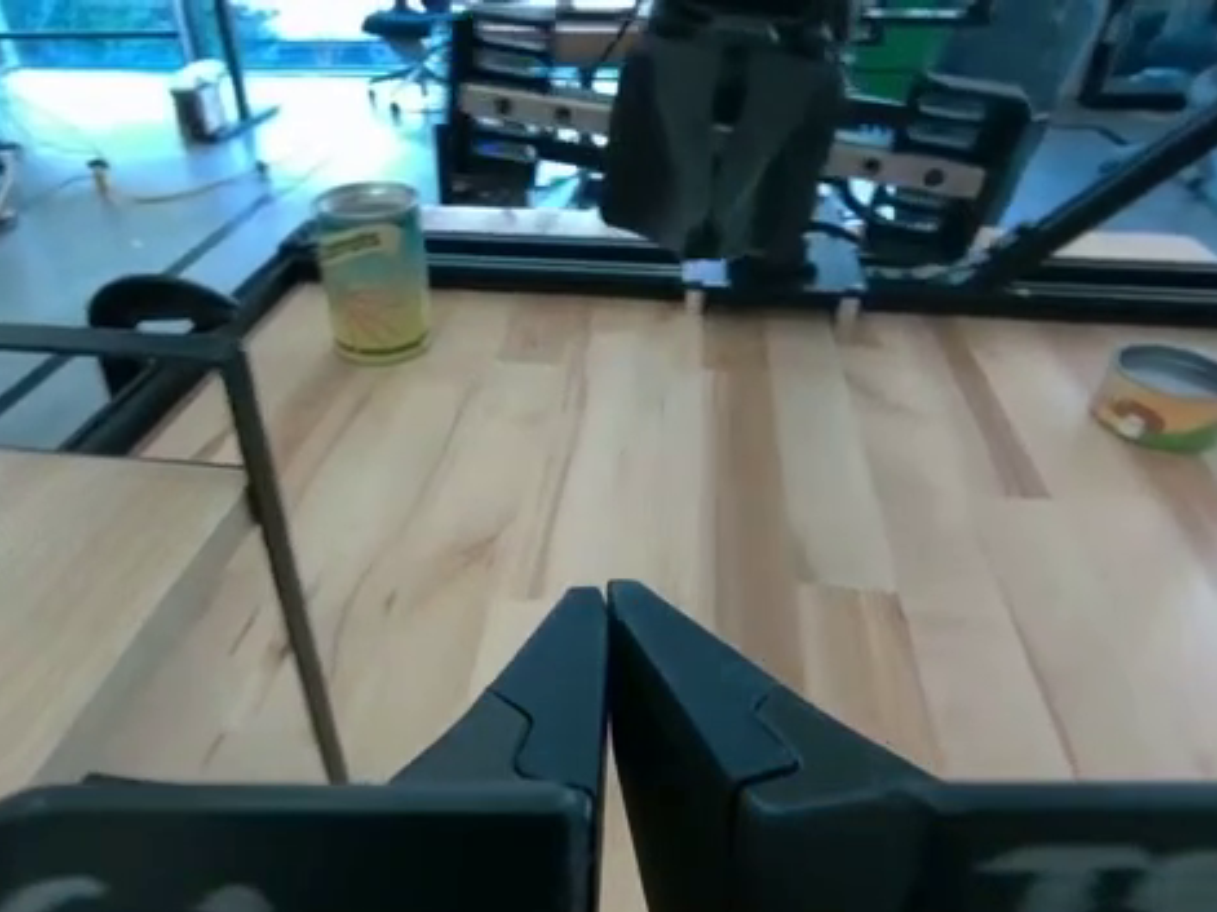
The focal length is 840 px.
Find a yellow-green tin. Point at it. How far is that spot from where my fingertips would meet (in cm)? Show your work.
Where the fingertips would meet: pixel (600, 619), depth ≈ 11.0 cm
Yellow-green tin: pixel (373, 267), depth ≈ 51.5 cm
Forward = object depth − fingertip depth = 51.5 − 11.0 = 40.5 cm
Right of the fingertips ≈ -10.2 cm
Down from the fingertips ≈ -14.6 cm
Total distance = √(forward² + right² + down²) = √(40.5² + (-10.2)² + (-14.6)²) = 44.2 cm
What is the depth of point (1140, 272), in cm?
59.6
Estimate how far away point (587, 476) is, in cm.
44.2
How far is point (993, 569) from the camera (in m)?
0.38
